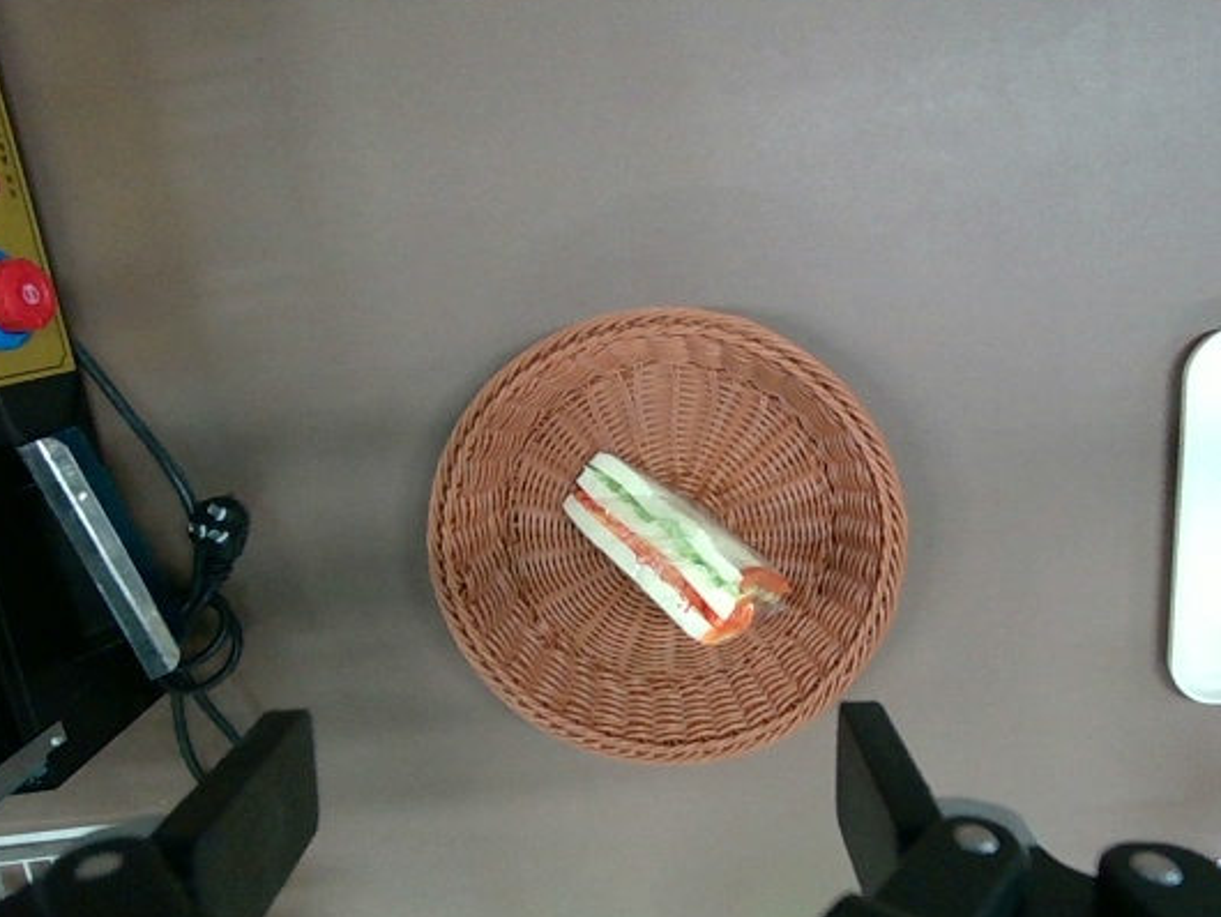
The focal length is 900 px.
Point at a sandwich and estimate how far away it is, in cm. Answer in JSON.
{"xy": [669, 549], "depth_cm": 50.5}
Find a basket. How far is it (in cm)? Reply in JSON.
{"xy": [505, 618], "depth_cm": 58.2}
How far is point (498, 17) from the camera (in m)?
0.54
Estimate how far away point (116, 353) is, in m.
0.58
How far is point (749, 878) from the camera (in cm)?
65.9
